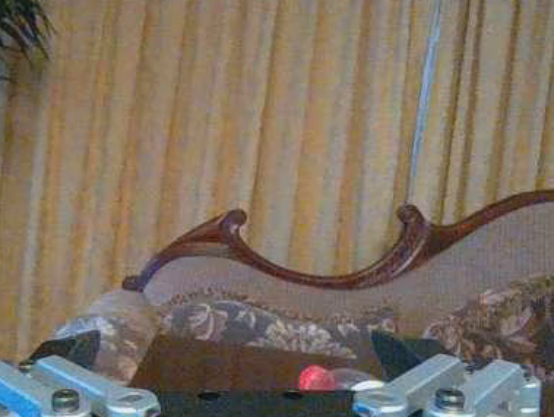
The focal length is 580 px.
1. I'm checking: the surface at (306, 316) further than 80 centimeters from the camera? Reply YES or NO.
YES
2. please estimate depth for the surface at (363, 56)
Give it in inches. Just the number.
92.9
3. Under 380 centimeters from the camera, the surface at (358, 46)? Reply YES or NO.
YES
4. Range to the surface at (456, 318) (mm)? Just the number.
1673
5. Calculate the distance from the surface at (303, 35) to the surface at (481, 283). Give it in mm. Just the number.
1176
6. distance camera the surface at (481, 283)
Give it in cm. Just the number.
180.2
